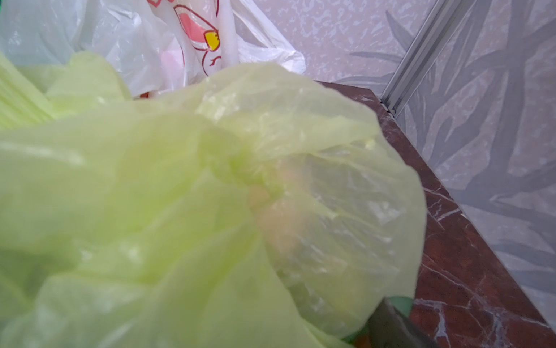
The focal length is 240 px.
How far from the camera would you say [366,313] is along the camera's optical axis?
9.7 centimetres

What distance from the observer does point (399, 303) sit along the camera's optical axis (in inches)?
4.11

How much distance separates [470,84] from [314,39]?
0.784 ft

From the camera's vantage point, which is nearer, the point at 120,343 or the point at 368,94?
the point at 120,343

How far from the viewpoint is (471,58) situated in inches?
15.60

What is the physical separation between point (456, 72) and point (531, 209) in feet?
0.684

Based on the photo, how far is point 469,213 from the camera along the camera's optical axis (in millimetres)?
380

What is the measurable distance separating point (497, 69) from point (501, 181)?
0.454ft

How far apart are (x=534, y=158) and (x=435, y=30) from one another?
9.12 inches

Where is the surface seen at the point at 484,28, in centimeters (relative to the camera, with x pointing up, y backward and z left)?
(19.2, -38.2, -28.6)

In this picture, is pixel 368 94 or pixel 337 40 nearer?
pixel 337 40

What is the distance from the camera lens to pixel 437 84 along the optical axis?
1.458 ft

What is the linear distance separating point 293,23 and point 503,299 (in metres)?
0.407

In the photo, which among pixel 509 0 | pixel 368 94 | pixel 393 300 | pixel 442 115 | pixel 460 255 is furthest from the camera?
pixel 368 94

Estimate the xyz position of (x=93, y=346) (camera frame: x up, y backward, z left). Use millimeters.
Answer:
(-41, -57, 47)

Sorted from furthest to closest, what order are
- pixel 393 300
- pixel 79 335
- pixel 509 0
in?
pixel 509 0, pixel 393 300, pixel 79 335

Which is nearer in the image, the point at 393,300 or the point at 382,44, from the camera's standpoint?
the point at 393,300

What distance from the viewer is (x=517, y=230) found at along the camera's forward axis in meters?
0.329

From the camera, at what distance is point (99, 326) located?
5.8cm

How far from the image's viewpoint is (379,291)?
0.329ft

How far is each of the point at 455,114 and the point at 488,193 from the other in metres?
0.121

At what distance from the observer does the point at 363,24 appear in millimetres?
427

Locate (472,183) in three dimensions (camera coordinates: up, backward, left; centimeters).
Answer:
(-1.2, -38.1, -26.8)
